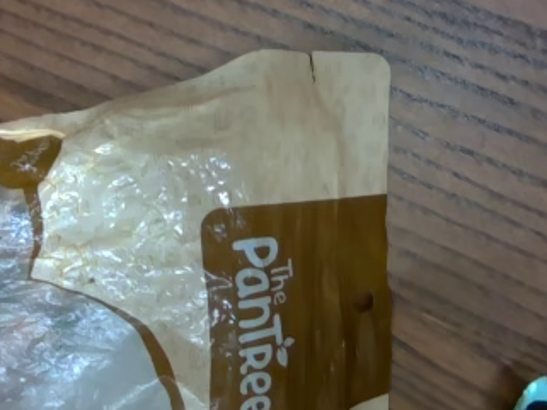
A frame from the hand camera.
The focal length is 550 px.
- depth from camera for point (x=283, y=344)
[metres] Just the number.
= 0.161
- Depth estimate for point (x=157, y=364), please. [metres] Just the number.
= 0.157
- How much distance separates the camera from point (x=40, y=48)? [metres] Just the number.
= 0.184
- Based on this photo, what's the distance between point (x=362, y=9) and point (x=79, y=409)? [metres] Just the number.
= 0.150
